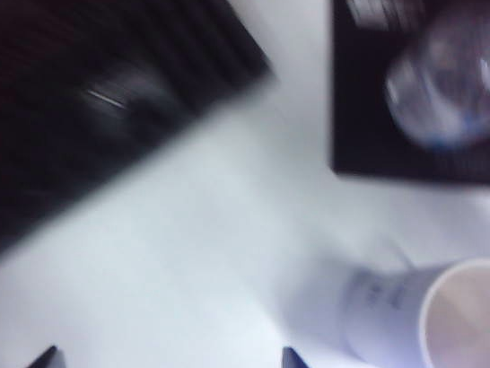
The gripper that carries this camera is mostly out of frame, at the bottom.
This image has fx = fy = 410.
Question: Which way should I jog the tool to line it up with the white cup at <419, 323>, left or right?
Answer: right

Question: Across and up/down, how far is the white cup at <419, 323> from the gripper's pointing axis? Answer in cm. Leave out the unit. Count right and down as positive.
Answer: (12.1, 9.0)

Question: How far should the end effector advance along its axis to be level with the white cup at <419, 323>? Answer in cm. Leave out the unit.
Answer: 9.5

